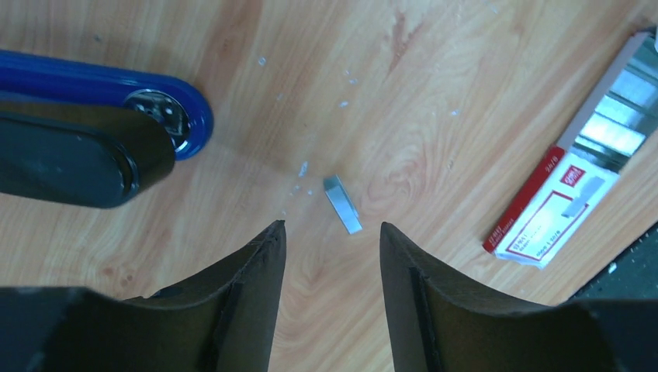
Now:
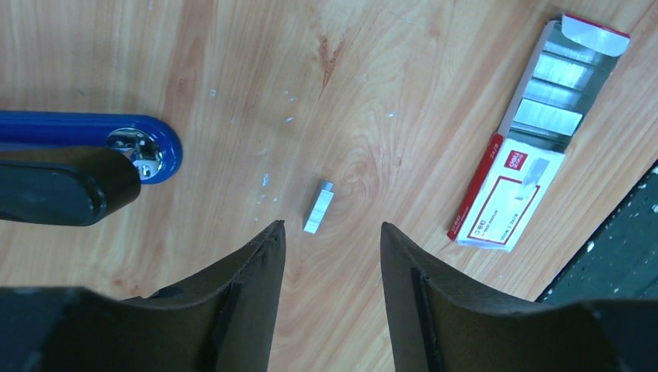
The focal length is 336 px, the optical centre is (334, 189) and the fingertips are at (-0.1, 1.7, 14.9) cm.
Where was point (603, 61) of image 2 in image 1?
out of view
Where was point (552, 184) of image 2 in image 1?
[599, 204]
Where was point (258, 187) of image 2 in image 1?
[293, 177]
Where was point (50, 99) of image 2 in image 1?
[54, 42]
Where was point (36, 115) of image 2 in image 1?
[34, 59]
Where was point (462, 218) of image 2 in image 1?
[504, 230]
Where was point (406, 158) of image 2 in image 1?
[459, 161]
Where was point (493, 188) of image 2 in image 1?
[544, 203]
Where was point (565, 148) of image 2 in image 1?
[619, 168]
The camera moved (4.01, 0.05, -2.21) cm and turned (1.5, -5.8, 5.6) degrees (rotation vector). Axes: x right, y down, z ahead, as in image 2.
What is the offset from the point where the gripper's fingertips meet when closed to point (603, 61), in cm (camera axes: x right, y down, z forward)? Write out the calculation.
Same point in image 1: out of view, so can't triangulate
Depth by eye: about 16.1 cm
Right of the camera = (x - centre x) * depth / focal length = (603 - 334) * 16.1 / 336 = 12.9 cm
Down from the camera = (y - centre y) * depth / focal length = (61 - 189) * 16.1 / 336 = -6.1 cm
Offset = (right, down, depth) - fingertips = (12.9, -6.1, 16.1) - (-0.1, 1.7, 14.9) = (13.0, -7.8, 1.2) cm
Between the fingers? no
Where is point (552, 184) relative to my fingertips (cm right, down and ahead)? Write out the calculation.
Same point in image 1: (599, 204)
Lens distortion: small
Without the rotation = (599, 204) rotated by (-1.5, 5.8, -5.6) degrees = (660, 184)
Disparity in x = 660 - 552 = 108 px
Pixels from centre = 660 - 334 = 326 px
Depth = (focal length * move right - pixels from centre * move ahead) / disparity = (336 * 4.01 - 326 * (-2.21)) / 108 = (1347.36 - (-720.46)) / 108 = 2067.82 / 108 = 19.1 cm
Right of the camera = (x - centre x) * depth / focal length = (552 - 334) * 19.1 / 336 = 12.4 cm
Down from the camera = (y - centre y) * depth / focal length = (184 - 189) * 19.1 / 336 = -0.3 cm
Offset = (right, down, depth) - fingertips = (12.4, -0.3, 19.1) - (-0.1, 1.7, 14.9) = (12.5, -2.0, 4.2) cm
Between the fingers? no
